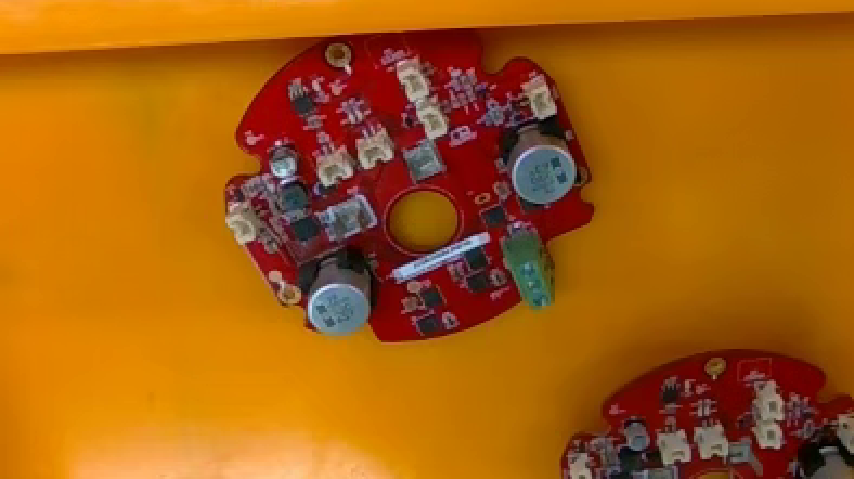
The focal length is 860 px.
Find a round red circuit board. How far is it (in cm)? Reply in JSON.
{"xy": [334, 144], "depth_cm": 21.4}
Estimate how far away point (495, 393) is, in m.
0.253
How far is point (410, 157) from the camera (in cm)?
21.8
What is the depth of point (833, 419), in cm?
25.3
